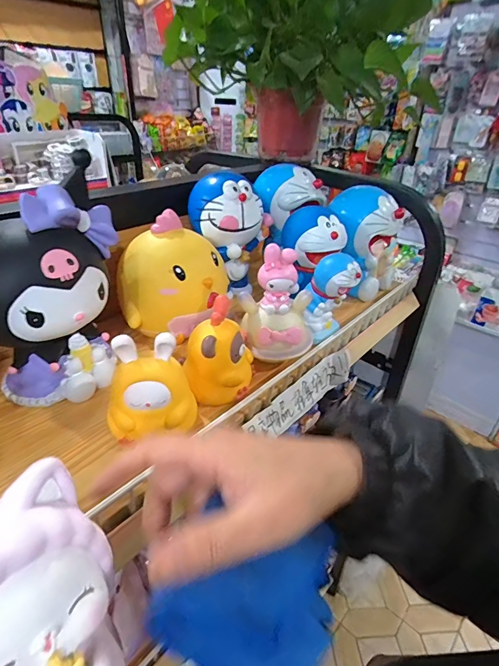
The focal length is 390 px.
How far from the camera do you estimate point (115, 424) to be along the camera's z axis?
36.5cm

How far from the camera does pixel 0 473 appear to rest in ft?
1.147

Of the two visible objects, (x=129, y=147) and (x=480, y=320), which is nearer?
(x=480, y=320)

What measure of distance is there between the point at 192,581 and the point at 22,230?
1.068 ft

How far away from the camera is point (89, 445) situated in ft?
1.240

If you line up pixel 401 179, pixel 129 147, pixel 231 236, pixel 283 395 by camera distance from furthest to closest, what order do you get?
1. pixel 401 179
2. pixel 129 147
3. pixel 231 236
4. pixel 283 395

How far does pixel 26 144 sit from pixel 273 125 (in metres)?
1.156

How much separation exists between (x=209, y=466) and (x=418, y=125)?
2.438 m

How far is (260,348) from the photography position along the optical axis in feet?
1.533

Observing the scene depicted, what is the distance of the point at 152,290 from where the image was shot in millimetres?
479

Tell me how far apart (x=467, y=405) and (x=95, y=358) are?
5.798ft

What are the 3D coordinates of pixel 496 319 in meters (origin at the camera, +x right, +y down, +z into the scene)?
(0.986, -0.055, 1.545)

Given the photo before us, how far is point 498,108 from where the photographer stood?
1.722 meters

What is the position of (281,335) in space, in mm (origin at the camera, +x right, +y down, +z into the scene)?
(38, 4, 456)

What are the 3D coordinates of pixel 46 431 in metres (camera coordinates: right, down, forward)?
(-0.206, 0.100, 0.393)

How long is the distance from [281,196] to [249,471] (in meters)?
0.511

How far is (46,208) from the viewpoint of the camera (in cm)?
36.4

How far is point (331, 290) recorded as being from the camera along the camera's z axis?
495mm

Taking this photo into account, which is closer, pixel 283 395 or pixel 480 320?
pixel 283 395

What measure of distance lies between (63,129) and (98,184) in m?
0.233

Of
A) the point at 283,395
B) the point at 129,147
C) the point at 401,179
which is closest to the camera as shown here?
the point at 283,395

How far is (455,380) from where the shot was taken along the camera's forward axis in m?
1.732

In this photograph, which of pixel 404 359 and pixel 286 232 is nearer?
pixel 286 232
